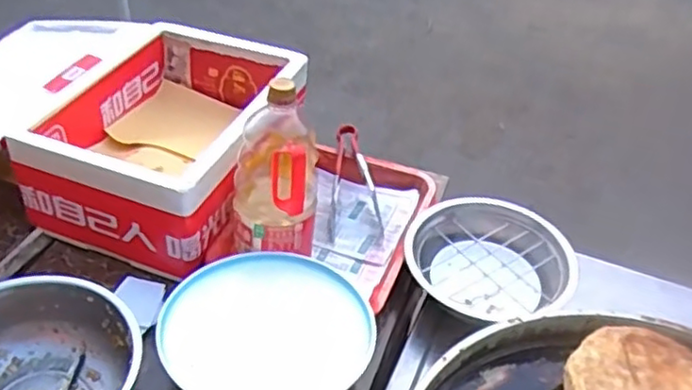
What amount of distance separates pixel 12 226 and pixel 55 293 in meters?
0.25

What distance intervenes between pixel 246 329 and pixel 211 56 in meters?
0.56

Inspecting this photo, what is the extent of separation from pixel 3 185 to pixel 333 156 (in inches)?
21.60

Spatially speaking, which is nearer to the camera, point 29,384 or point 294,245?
point 29,384

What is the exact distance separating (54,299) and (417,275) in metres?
0.49

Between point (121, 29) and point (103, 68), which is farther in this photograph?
point (121, 29)

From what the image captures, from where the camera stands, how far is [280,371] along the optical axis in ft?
2.50

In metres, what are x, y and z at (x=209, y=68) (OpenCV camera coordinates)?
(-0.244, -0.223, 1.185)

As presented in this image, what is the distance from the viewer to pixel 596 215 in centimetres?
272.8

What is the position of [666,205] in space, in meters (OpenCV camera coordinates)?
(1.225, 0.048, 2.709)

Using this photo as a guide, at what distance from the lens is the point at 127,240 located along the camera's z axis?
909 millimetres

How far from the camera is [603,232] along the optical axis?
106.84 inches

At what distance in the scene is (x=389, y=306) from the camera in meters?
0.95

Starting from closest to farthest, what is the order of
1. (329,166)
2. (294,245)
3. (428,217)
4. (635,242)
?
(294,245) → (428,217) → (329,166) → (635,242)

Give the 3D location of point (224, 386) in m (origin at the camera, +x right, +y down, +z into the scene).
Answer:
(-0.141, 0.223, 0.750)

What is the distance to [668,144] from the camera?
8.859ft

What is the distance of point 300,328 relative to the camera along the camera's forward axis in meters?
0.80

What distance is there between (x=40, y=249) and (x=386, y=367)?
54.8 centimetres

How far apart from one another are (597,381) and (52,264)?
0.75 m

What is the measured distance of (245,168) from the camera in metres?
0.88

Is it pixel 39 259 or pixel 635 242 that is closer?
pixel 39 259

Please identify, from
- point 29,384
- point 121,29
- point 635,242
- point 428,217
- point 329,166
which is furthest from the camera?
point 635,242

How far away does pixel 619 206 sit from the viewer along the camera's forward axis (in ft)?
8.88
